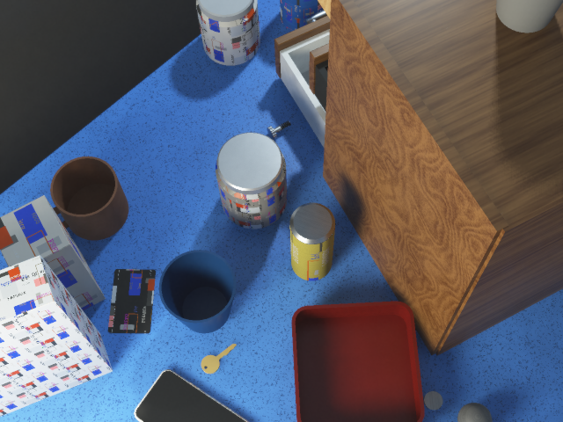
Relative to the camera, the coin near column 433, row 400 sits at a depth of 105 centimeters.
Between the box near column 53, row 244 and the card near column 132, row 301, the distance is 19 centimeters.
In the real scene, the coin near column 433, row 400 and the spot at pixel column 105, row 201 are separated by 50 centimeters, point to point.
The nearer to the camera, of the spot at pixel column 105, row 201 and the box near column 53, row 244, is the box near column 53, row 244.
